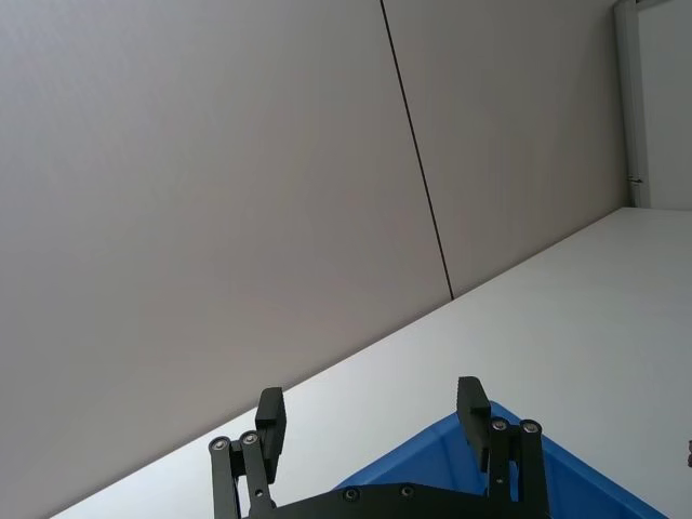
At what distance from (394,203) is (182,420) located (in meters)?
0.38

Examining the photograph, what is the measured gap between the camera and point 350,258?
1.864ft

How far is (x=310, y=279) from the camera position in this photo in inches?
21.45

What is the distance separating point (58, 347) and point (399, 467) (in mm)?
355

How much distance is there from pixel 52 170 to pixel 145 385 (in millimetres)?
241

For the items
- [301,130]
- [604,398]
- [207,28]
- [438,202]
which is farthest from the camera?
[438,202]

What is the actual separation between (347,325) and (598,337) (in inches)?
11.87

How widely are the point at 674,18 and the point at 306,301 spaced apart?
70.3 centimetres

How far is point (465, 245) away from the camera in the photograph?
0.66 m

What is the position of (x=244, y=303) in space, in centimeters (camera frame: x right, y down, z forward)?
(-12.3, 6.0, 50.8)

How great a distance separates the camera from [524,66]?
66.1cm

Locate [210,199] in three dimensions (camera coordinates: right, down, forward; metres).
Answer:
(-0.153, -0.060, 0.474)

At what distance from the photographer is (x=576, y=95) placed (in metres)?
0.72

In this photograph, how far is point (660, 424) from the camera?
1.141 ft

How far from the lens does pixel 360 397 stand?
491mm

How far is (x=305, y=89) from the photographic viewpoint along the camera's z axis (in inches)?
20.00

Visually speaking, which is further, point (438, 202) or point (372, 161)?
point (438, 202)

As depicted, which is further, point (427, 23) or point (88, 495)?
point (427, 23)

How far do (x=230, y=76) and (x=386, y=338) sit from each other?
38.7 cm

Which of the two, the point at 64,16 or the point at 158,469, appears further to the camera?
the point at 158,469

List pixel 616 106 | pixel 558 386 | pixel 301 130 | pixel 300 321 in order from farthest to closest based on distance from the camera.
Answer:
pixel 616 106, pixel 300 321, pixel 301 130, pixel 558 386

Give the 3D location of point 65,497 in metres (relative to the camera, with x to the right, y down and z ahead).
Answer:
(-0.296, 0.257, 0.443)

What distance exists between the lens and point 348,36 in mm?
525
